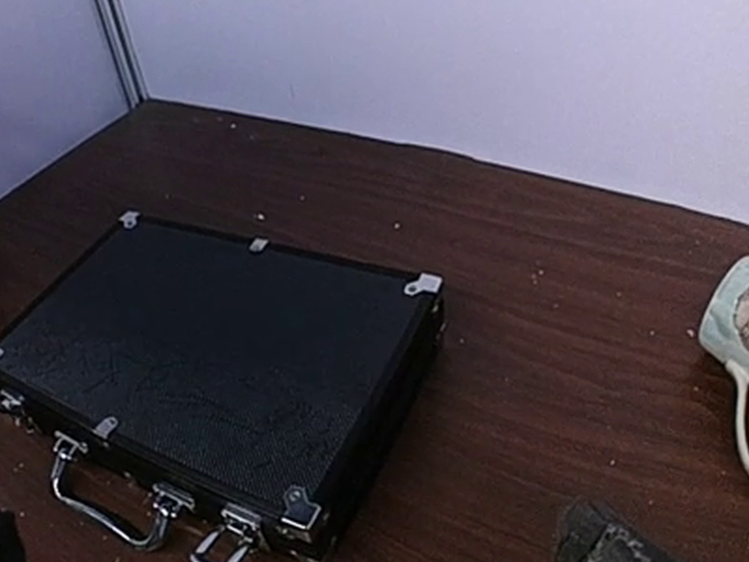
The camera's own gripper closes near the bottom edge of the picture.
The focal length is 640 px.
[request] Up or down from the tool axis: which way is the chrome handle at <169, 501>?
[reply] down
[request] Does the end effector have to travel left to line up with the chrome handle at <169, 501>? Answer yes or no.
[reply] Yes.
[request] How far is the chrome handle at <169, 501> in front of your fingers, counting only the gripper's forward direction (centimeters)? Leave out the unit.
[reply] 19.9
